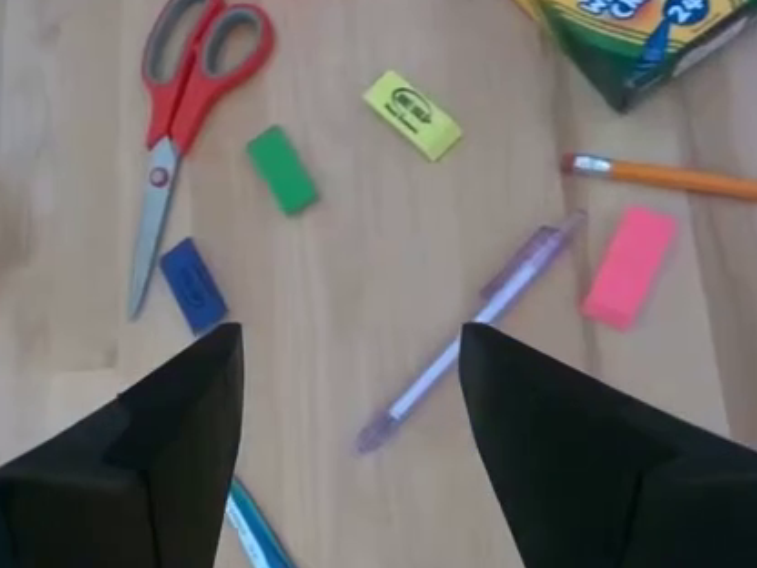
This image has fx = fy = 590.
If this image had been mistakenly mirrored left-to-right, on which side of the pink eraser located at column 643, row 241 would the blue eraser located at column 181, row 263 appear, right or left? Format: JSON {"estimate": "right"}
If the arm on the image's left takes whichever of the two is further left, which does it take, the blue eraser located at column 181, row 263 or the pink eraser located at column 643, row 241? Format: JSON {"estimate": "the blue eraser"}
